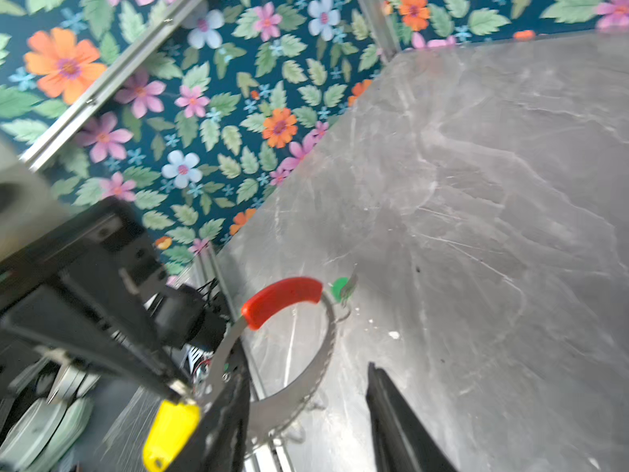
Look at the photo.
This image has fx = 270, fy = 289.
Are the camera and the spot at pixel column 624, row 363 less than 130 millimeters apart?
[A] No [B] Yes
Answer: A
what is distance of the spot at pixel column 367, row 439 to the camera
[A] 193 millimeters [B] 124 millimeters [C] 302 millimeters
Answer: C
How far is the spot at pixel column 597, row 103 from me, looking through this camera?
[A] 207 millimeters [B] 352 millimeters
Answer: B
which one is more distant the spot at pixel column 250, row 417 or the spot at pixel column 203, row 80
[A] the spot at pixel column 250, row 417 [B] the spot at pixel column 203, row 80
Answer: B
